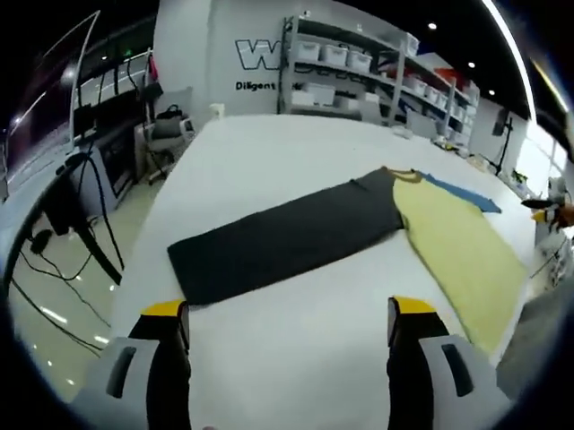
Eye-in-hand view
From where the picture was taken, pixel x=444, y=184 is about 16.7 inches away.
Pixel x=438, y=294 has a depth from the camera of 6.4 inches.
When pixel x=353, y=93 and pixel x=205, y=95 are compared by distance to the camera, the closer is pixel x=205, y=95.
